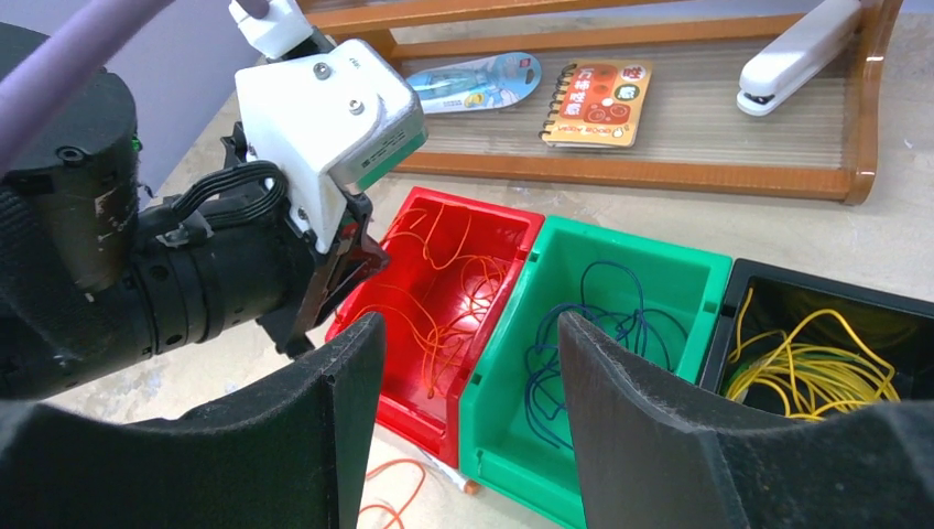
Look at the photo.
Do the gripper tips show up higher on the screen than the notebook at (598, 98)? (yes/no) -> No.
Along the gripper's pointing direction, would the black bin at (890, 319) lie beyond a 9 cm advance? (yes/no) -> No.
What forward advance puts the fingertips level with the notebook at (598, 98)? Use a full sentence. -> Projected onto the approach axis, the distance from the fingertips to the notebook at (598, 98) comes to 31.5 cm.
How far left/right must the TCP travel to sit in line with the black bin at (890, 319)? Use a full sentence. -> Measured left/right from the fingertips, the black bin at (890, 319) sits 21.7 cm to the right.
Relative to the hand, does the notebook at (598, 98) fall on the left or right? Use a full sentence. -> To bring the tool in line with the notebook at (598, 98), nudge it right.
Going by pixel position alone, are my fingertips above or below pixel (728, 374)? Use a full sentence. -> In the frame, the fingertips are above pixel (728, 374).
